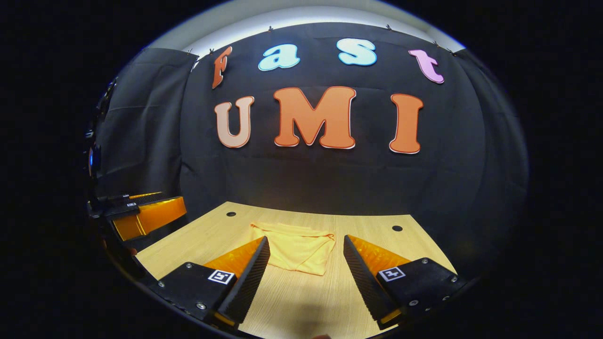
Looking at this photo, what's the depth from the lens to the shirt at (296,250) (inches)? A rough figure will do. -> roughly 18 in
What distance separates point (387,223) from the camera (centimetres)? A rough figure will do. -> roughly 60 cm
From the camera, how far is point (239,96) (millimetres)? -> roughly 651 mm
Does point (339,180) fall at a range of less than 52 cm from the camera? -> no
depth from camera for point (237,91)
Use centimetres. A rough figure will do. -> roughly 64 cm
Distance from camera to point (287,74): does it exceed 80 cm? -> no
